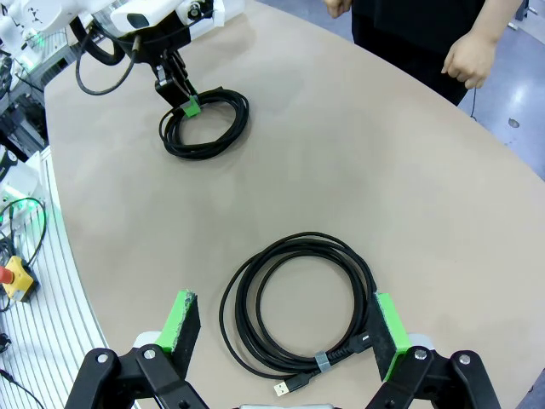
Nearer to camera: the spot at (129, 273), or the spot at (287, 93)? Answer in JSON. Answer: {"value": "spot at (129, 273)"}
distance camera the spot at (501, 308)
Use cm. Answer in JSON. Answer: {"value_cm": 26.8}
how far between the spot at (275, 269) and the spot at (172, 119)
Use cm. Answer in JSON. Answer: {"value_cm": 29.3}
